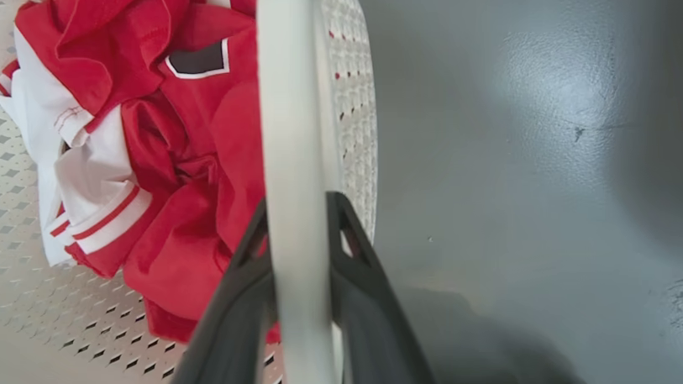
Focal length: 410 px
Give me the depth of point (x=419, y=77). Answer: 0.352m.
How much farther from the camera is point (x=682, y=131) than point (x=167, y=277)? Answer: Depth difference is 0.109m.
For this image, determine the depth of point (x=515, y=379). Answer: Looks like 0.397m.
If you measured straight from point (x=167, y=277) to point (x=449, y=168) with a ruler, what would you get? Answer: The distance is about 0.253m.
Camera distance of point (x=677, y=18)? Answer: I'd say 0.295m.
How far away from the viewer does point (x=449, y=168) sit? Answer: Point (x=449, y=168) sits about 0.366m away.
